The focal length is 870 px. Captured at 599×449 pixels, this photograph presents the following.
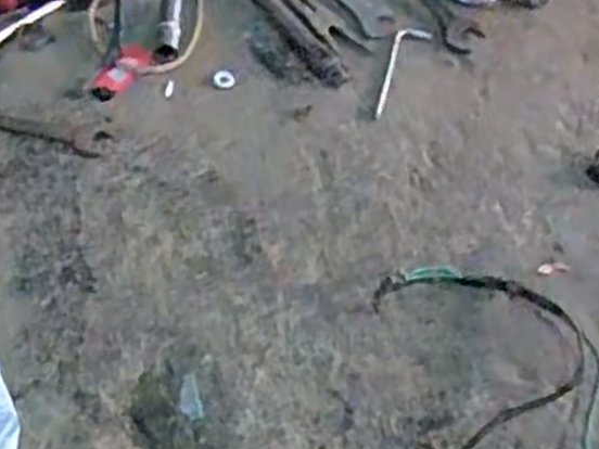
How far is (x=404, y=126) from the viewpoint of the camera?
0.80 metres

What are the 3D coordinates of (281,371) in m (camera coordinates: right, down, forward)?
(-0.014, 0.110, 0.637)

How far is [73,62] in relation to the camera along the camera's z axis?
0.77 metres

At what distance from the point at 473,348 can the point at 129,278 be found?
27.1cm

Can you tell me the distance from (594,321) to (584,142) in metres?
0.18

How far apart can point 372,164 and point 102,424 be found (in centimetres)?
32.6

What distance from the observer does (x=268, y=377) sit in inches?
24.92

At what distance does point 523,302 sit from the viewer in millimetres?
702

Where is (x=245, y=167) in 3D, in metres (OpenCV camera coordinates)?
(-0.047, -0.047, 0.750)

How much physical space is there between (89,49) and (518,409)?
1.561 feet

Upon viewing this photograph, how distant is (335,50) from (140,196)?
0.24m

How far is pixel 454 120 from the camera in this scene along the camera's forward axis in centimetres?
80.9

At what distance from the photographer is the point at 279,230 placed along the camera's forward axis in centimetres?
71.6

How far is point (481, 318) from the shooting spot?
694 millimetres

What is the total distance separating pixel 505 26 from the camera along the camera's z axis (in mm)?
883

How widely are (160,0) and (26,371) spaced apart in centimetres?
38.0

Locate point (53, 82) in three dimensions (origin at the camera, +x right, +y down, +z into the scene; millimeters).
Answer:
(-217, -124, 758)

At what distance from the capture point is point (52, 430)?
1.921 feet
